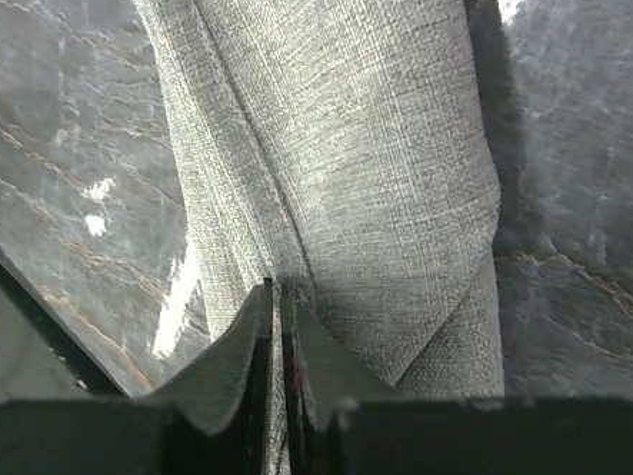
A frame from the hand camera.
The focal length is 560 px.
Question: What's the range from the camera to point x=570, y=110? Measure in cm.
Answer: 11.3

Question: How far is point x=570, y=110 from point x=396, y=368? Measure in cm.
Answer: 7.0

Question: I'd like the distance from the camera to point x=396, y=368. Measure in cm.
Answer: 13.8

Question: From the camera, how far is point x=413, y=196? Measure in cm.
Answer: 12.4

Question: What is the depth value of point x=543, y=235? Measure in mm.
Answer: 122

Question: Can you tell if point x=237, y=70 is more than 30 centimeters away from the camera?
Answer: No.

